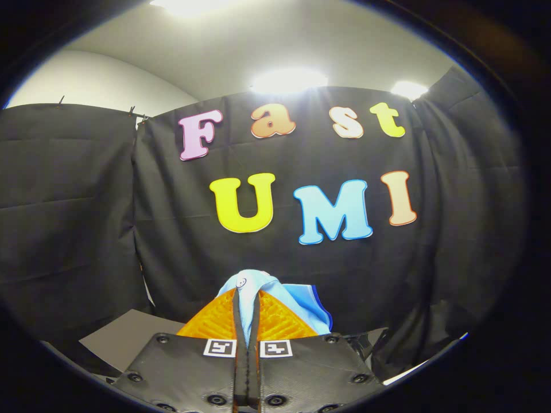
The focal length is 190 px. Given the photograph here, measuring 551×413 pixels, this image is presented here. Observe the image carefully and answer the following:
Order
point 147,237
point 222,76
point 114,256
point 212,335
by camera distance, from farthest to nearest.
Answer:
point 222,76
point 147,237
point 114,256
point 212,335

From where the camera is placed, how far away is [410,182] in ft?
2.591

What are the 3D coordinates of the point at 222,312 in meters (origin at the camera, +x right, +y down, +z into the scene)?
(-0.030, 0.073, 0.093)

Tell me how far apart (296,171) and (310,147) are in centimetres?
15.7

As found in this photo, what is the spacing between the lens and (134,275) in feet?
2.380

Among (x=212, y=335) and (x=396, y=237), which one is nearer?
(x=212, y=335)

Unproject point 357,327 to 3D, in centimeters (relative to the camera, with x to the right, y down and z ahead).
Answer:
(52.4, 80.3, 80.7)

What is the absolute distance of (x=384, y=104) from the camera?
32.38 inches

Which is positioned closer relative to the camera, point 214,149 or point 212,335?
point 212,335

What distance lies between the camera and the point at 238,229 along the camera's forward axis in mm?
894

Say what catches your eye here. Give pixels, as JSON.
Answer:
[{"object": "pale ceiling", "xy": [235, 46]}, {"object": "black cloth wall", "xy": [51, 218]}, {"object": "flat grey panel", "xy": [126, 338]}, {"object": "light blue cloth", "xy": [294, 300]}]

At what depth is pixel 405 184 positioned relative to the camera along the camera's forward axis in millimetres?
794

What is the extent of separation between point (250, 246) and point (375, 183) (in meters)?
0.706

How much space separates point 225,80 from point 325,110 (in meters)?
2.095

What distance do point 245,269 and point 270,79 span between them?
2.781m

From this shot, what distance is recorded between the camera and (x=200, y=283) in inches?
34.06

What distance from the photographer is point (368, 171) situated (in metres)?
0.829

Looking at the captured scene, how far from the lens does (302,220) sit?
0.869 m
